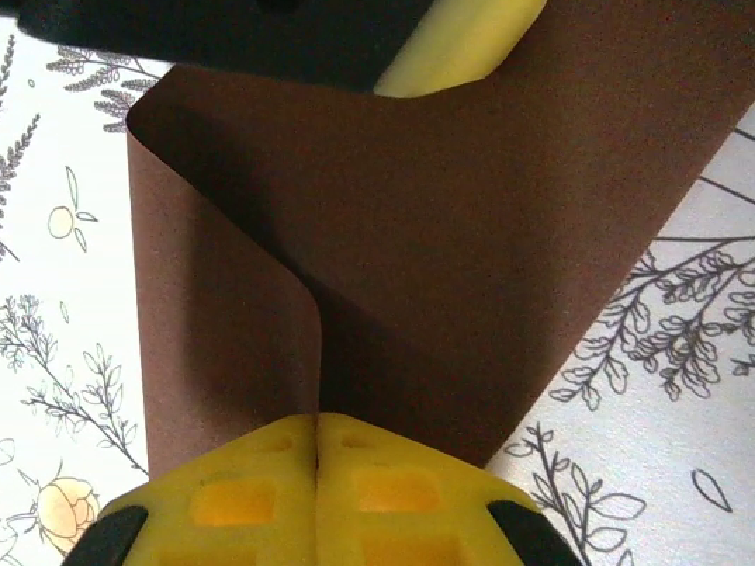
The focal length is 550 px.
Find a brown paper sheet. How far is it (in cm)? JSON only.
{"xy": [460, 226], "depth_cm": 9.1}
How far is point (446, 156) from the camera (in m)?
0.09
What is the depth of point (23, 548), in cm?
12.2
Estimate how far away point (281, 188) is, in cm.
10.8
